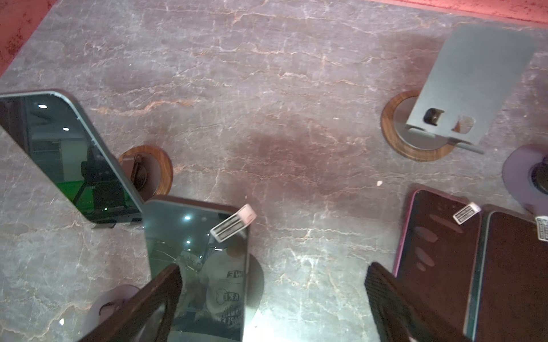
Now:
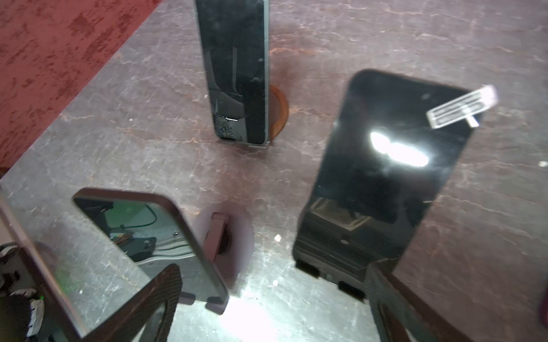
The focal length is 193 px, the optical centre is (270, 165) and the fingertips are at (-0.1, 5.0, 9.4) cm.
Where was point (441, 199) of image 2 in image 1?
[310, 233]
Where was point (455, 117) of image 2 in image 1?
[230, 233]
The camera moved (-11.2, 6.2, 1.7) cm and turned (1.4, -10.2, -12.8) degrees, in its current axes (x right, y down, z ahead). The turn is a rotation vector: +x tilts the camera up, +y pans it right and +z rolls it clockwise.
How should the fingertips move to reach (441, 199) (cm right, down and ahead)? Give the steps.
Match in image 1: (310, 233)
Lens distortion: small
With the camera's turn undone = (310, 233) rotated by (-1.4, 10.2, 12.8) degrees = (330, 253)
Shift in x = 330 - 441 = -111 px
Pixels from centre = 330 - 270 = 60 px
Depth = (focal length * move right - pixels from centre * move ahead) / shift = (193 * (-11.2) - 60 * 1.7) / (-111) = (-2161.6 - 102) / (-111) = -2263.6 / (-111) = 20.4 cm
Right of the camera ~ 18.1 cm
Down from the camera ~ 3.4 cm
Offset = (right, down, depth) - fingertips = (18.1, 3.4, 20.4) - (-0.1, 5.0, 9.4) = (18.2, -1.6, 11.0) cm
Between the fingers? no
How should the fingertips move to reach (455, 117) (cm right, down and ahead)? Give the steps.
Match in image 1: (230, 233)
Lens distortion: small
With the camera's turn undone = (230, 233) rotated by (-1.4, 10.2, 12.8) degrees = (250, 230)
Shift in x = 250 - 455 = -205 px
Pixels from centre = 250 - 270 = -20 px
Depth = (focal length * move right - pixels from centre * move ahead) / shift = (193 * (-11.2) - (-20) * 1.7) / (-205) = (-2161.6 - (-34)) / (-205) = -2127.6 / (-205) = 10.4 cm
Right of the camera ~ 10.0 cm
Down from the camera ~ -2.4 cm
Offset = (right, down, depth) - fingertips = (10.0, -2.4, 10.4) - (-0.1, 5.0, 9.4) = (10.1, -7.4, 1.0) cm
Between the fingers? no
